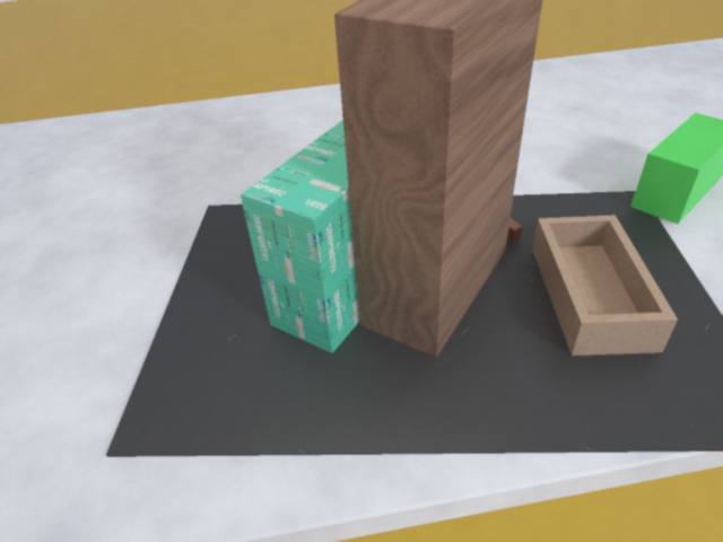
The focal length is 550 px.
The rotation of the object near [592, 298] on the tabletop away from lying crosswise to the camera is 90°.
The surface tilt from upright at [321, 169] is 90°.
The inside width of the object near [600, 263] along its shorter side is 5.2 cm.
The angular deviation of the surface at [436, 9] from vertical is 90°.
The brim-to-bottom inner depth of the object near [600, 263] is 2.8 cm.
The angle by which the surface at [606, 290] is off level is 0°.
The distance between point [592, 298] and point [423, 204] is 19.8 cm.
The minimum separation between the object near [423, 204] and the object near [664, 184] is 15.1 cm.
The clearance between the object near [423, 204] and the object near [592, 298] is 2.6 cm.
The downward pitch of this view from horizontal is 41°.
